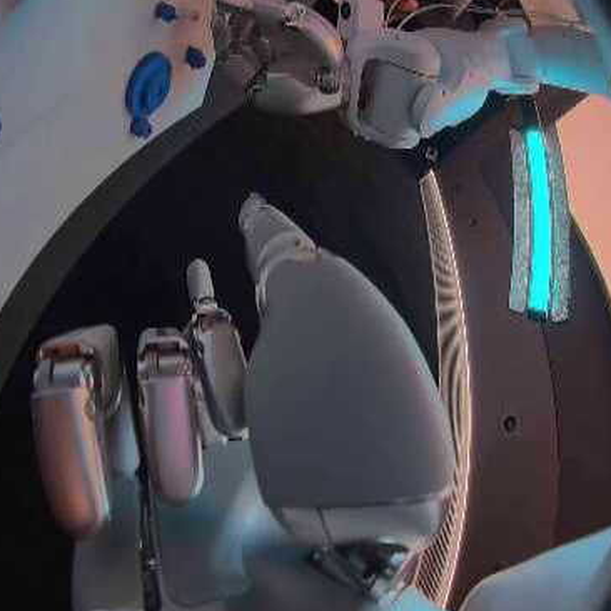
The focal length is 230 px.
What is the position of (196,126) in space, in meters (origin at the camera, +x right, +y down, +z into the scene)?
(-0.191, -0.271, 0.333)

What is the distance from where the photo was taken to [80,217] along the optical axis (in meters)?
0.169

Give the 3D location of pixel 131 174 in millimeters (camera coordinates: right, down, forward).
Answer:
(-241, -154, 235)

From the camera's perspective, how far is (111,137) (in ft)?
0.486

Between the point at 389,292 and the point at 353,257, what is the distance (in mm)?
295

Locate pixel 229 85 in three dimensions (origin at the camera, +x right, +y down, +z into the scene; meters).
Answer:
(-0.137, -0.359, 0.355)

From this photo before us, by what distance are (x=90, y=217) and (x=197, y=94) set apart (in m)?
0.219

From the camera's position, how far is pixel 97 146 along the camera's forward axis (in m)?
0.135

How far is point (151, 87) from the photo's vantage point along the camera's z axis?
0.146 metres

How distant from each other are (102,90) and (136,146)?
0.333 feet

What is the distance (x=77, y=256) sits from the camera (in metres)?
0.190

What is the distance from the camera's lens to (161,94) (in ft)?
0.538

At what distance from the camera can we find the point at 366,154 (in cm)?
166.3

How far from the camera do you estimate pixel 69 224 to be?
0.501ft

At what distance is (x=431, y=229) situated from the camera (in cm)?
194.9
